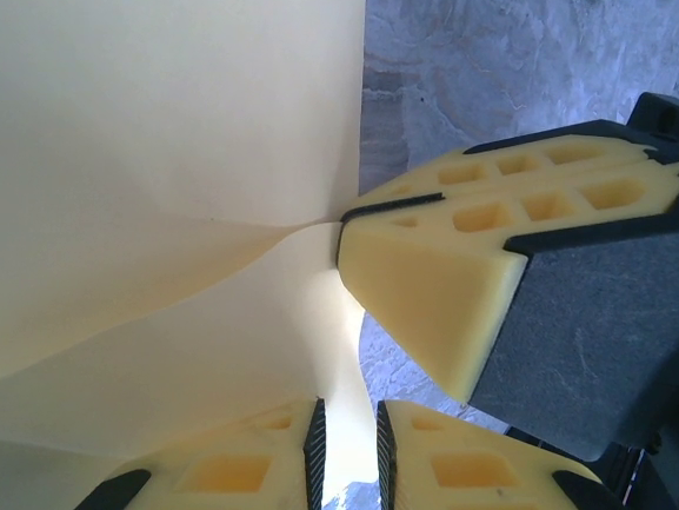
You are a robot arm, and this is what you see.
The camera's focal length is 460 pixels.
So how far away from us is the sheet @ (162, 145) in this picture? About 0.07 m
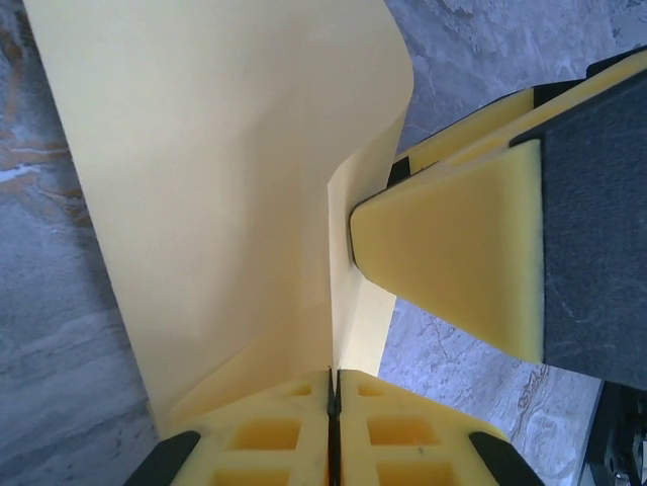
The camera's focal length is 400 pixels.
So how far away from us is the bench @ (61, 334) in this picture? About 0.07 m
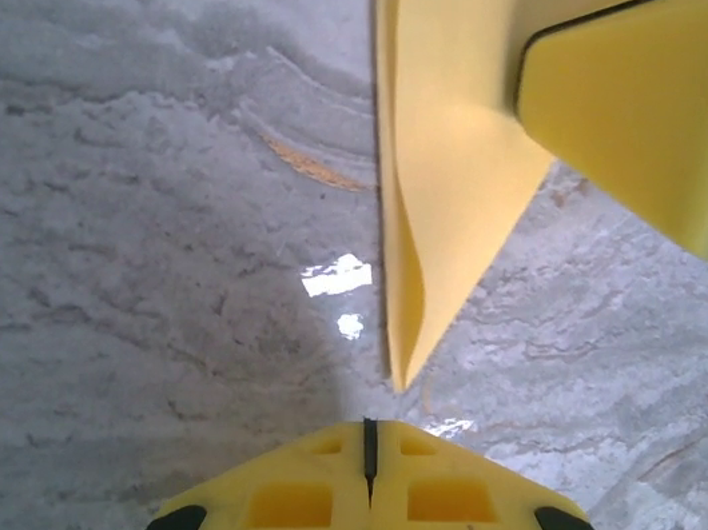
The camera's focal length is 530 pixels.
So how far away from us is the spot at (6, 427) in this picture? About 0.07 m
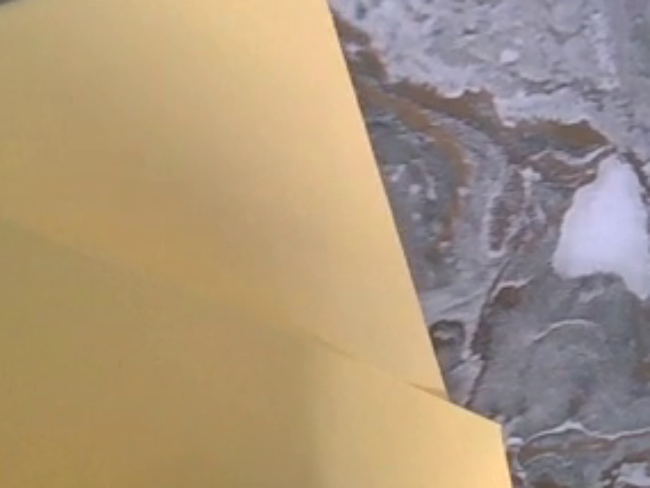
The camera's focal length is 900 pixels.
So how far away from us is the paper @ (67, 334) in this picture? About 0.08 m
